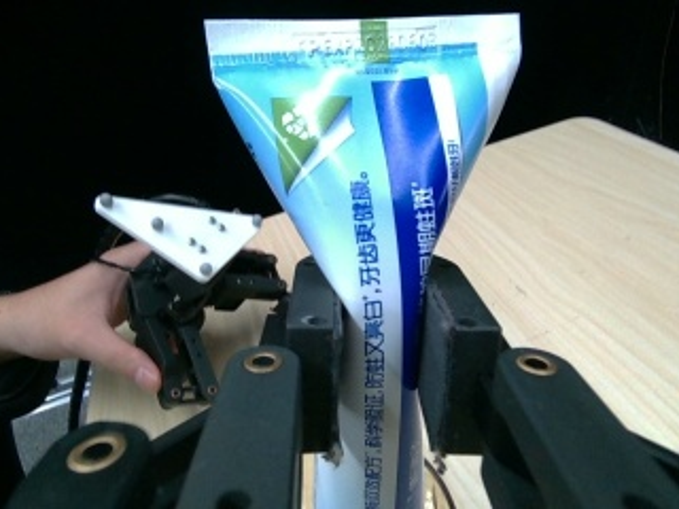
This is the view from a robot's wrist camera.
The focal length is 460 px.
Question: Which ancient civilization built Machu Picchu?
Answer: The Inca

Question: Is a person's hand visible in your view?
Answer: Yes, on the left.

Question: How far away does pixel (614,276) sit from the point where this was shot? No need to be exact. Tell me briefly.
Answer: About 14 inches from the camera.

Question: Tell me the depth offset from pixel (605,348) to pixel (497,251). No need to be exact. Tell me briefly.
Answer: My estimate is 4 inches.

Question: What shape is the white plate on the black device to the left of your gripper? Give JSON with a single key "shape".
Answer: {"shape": "roughly triangular"}

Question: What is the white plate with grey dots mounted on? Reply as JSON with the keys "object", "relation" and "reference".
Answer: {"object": "white plate with grey dots", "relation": "on", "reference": "black mechanical device"}

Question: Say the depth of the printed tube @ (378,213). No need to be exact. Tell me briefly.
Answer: 3 inches or so.

